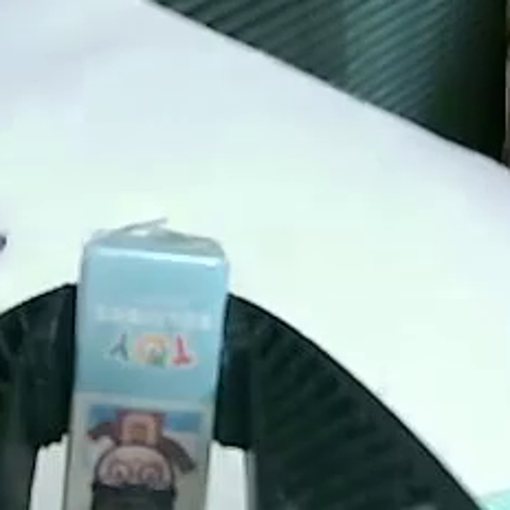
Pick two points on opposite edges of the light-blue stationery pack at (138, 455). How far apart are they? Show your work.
Actual span ≈ 1.8 cm
Edges: (67, 450), (207, 461)
Apparent span = √((207 − 67)² + (461 − 450)²) = 140 px
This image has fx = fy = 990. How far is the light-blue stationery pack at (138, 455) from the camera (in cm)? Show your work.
Distance from the camera = focal length × actual span / apparent span = 990 × 1.8 / 140 = 12.7 cm
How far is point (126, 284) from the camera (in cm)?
13.0
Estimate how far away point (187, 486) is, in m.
0.13
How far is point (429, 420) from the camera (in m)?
0.41
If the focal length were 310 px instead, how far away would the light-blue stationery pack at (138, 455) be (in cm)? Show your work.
Distance from the camera = focal length × actual span / apparent span = 310 × 1.8 / 140 = 4.0 cm
